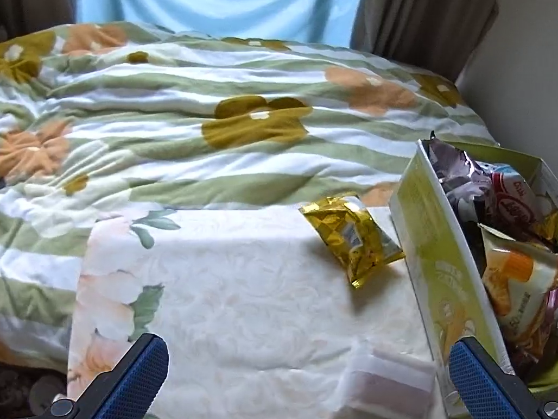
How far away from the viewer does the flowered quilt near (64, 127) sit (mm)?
The camera is 696 mm from the flowered quilt near (64, 127).

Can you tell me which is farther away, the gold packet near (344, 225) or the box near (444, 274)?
The gold packet is farther.

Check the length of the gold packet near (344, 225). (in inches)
4.2 in, roughly.

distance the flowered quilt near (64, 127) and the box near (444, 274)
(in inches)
They're about 38.2 in apart.

